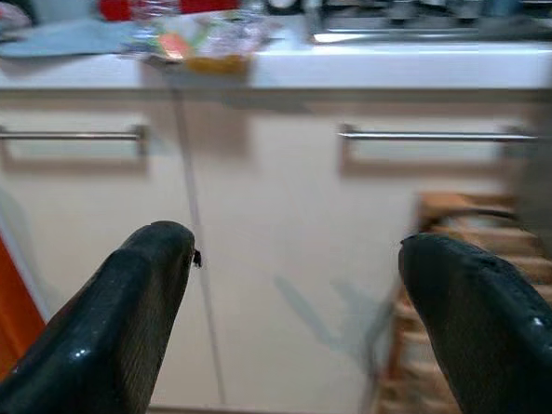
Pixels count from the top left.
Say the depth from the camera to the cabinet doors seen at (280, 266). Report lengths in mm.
568 millimeters.
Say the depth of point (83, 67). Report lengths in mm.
420 millimeters.
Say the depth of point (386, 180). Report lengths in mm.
470 millimeters.
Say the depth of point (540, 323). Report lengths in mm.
62 millimeters.
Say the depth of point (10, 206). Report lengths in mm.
552 millimeters.
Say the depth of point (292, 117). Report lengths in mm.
441 millimeters.
